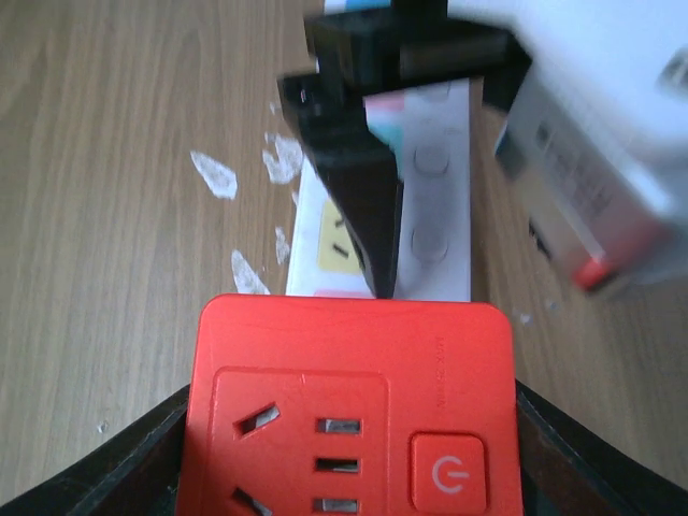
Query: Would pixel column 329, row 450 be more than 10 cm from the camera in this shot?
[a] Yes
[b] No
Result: b
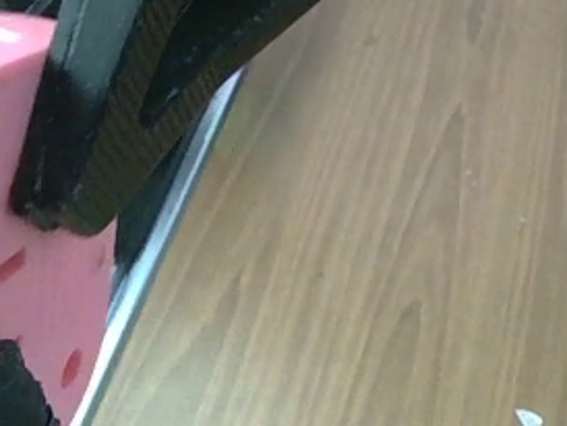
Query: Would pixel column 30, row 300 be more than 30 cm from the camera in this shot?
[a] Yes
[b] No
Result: b
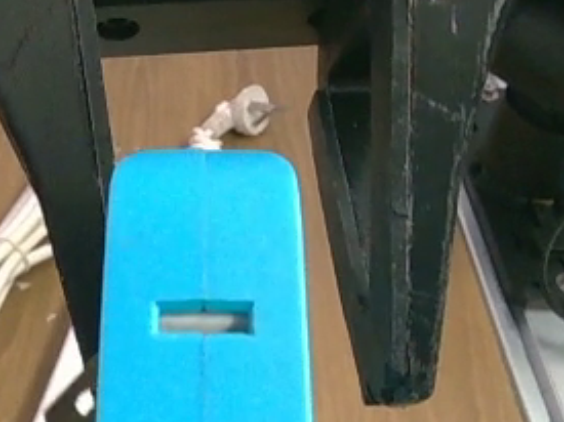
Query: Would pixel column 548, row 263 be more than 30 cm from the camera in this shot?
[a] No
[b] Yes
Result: b
